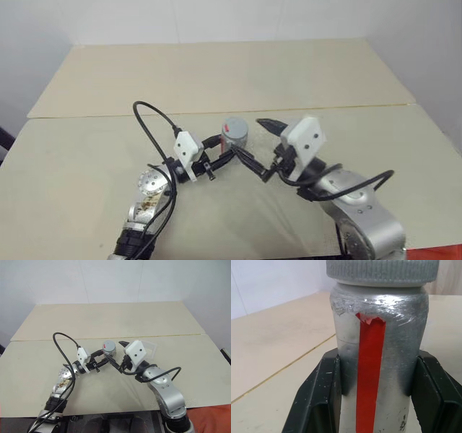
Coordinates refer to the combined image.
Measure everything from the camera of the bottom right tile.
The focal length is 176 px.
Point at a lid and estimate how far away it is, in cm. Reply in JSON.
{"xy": [382, 266], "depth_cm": 5.8}
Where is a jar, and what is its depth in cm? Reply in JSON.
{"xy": [379, 368], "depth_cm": 6.9}
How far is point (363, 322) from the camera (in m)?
0.064
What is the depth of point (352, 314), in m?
0.065
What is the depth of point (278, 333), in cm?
40.7
